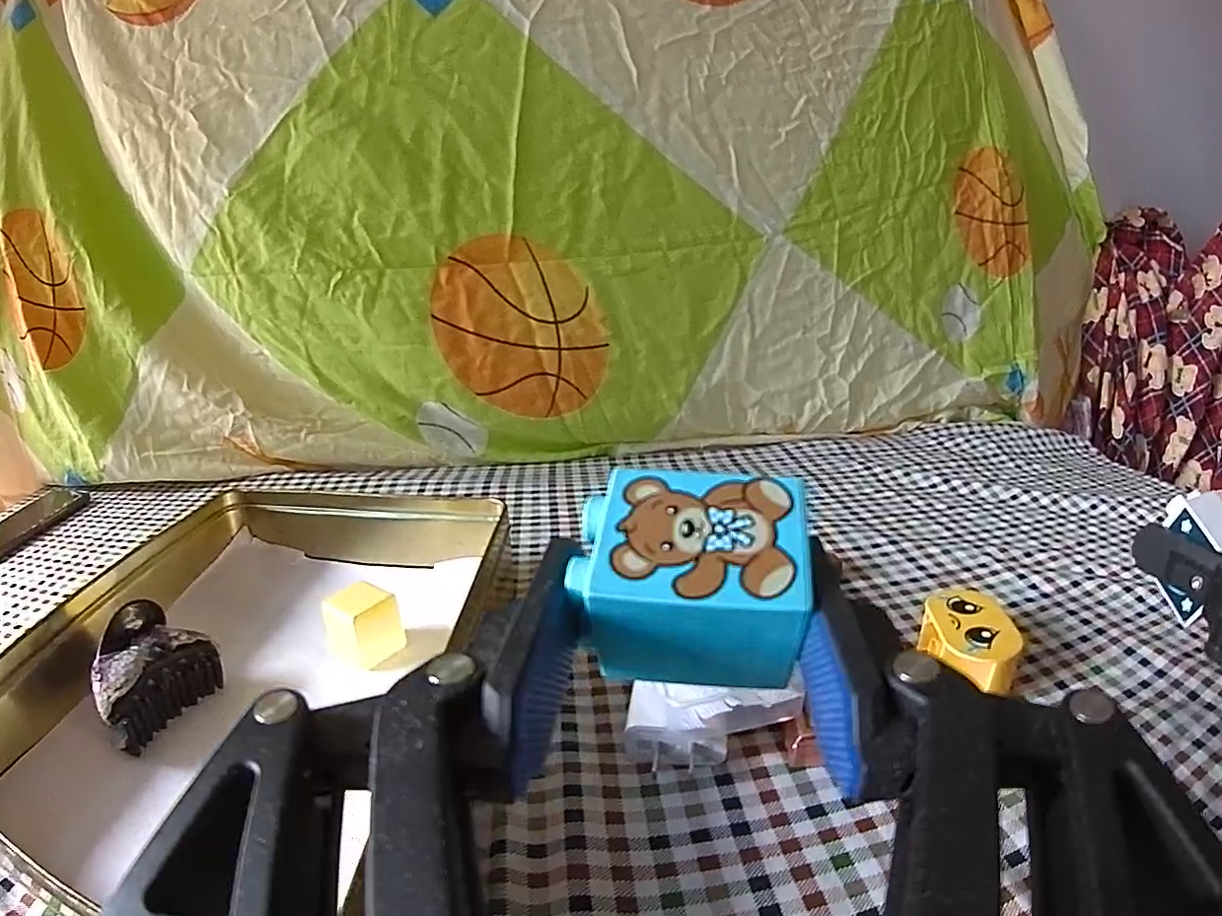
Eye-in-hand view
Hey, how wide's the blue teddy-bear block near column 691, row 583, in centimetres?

4 centimetres.

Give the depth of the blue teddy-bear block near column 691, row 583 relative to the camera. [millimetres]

97 millimetres.

